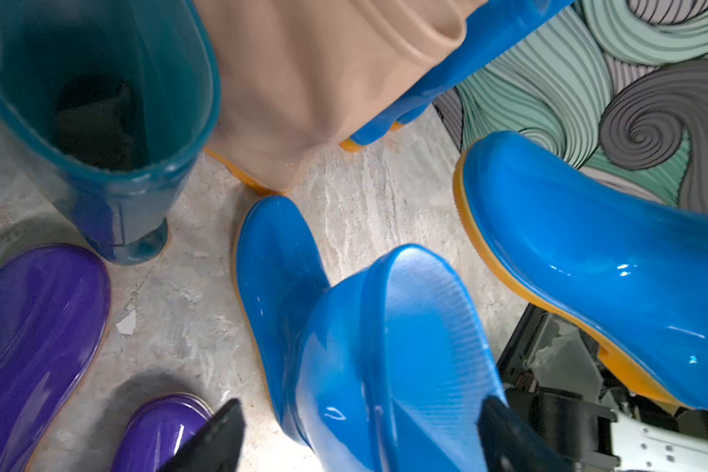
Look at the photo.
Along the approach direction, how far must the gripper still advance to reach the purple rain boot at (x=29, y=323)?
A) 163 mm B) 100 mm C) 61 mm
B) 100 mm
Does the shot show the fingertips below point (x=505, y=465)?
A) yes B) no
B) no
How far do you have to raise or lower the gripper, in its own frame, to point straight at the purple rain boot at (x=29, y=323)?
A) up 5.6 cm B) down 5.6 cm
B) down 5.6 cm
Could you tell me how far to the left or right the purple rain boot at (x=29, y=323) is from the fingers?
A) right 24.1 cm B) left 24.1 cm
B) left 24.1 cm
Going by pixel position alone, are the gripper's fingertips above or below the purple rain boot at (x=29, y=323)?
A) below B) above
A) below
